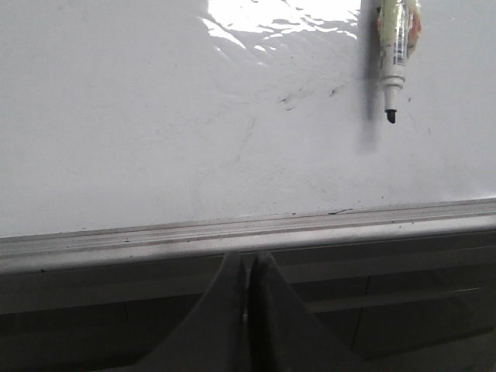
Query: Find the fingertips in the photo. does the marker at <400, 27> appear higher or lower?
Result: higher
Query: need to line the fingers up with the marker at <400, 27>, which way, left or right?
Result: right
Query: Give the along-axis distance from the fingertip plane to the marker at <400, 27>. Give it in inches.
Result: 5.8
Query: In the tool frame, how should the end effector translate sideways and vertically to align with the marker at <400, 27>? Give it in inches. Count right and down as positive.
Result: [3.7, -2.8]
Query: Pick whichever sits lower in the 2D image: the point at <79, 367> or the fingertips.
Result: the point at <79, 367>
